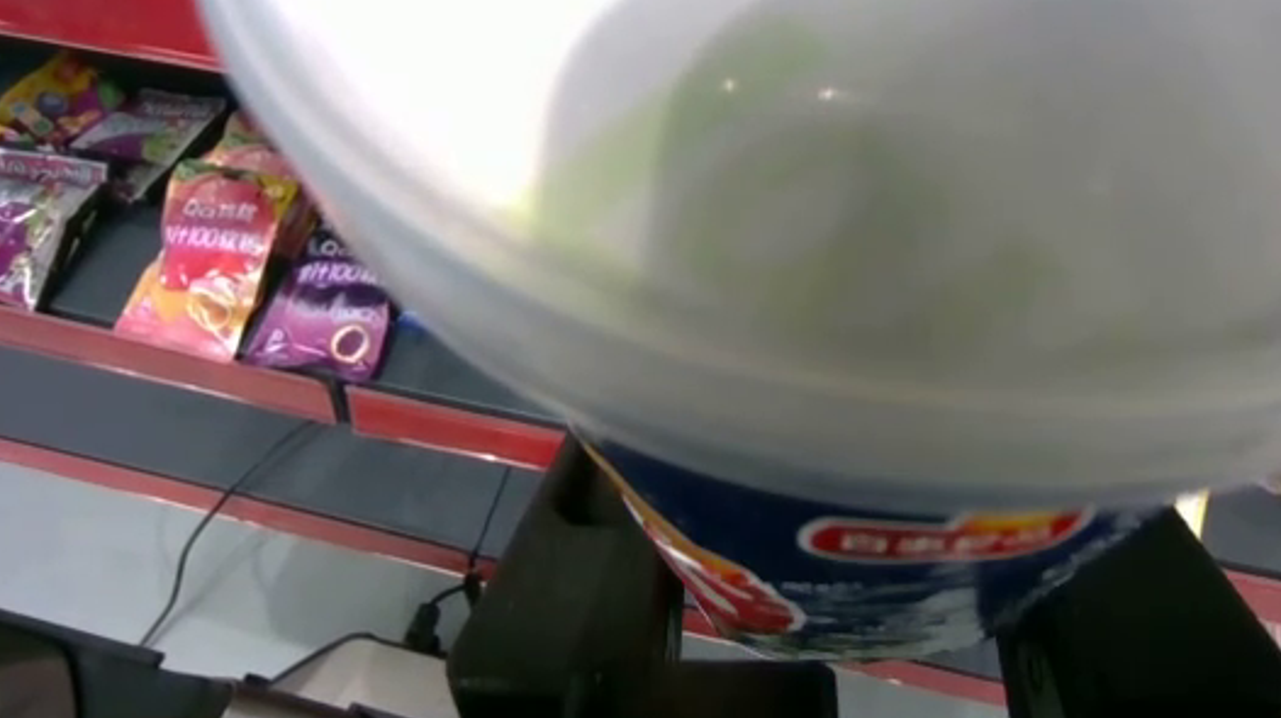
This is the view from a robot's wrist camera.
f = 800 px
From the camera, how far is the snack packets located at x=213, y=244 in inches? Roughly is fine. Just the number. 27
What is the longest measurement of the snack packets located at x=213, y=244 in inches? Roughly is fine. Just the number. 6
